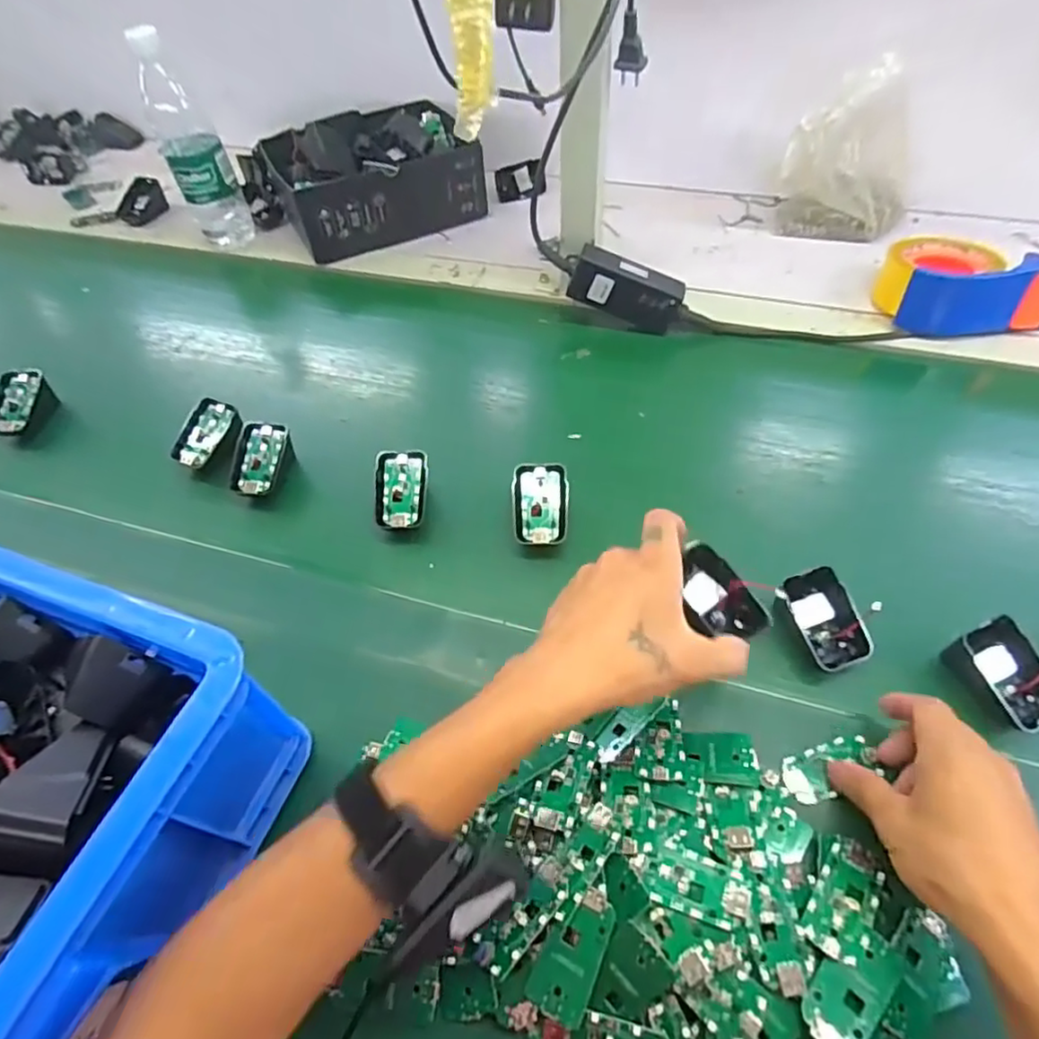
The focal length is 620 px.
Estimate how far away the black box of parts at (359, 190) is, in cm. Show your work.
Opposite edges: (281, 203), (481, 144)
Physical span ≈ 27.5 cm
Span in the image = sqrt((481 - 281)^2 + (203 - 144)^2) = 209 px
Depth = focal length * physical span / span in the image = 620 * 27.5 / 209 = 81.6 cm
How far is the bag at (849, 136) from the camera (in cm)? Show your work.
Opposite edges: (882, 56), (881, 236)
Physical span ≈ 20.6 cm
Span in the image = sqrt((882 - 881)^2 + (236 - 56)^2) = 180 px
Depth = focal length * physical span / span in the image = 620 * 20.6 / 180 = 71.0 cm
